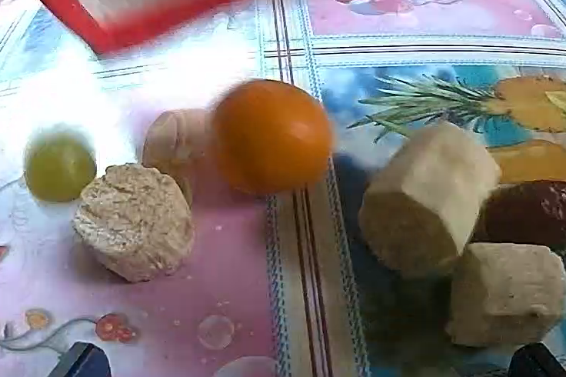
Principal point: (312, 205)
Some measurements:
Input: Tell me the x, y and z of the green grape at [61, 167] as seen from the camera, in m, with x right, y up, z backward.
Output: (-0.077, 0.013, -0.132)
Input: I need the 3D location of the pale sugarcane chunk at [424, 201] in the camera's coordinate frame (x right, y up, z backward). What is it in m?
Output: (0.027, 0.002, -0.110)
